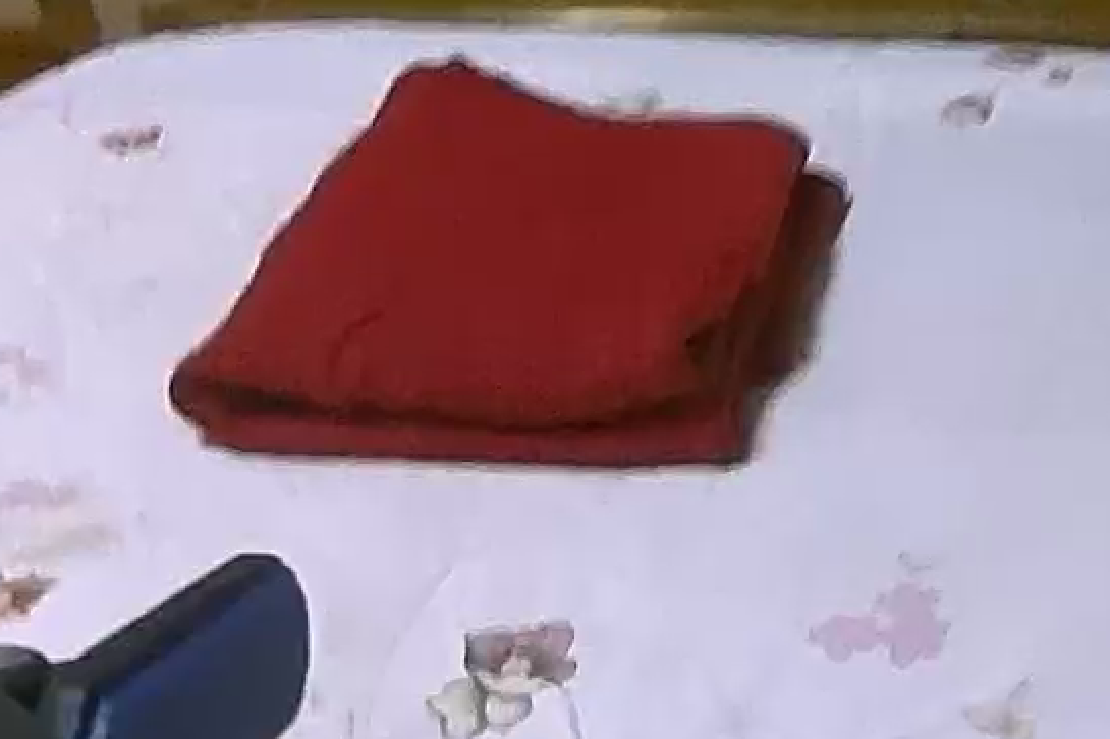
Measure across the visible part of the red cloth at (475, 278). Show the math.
Physical size: about 23.8 cm
Edges: (272, 240), (796, 340)
Size in the image = sqrt((796 - 272)^2 + (340 - 240)^2) = 533 px
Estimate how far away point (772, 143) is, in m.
0.705
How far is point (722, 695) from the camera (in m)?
0.448
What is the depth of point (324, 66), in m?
0.937
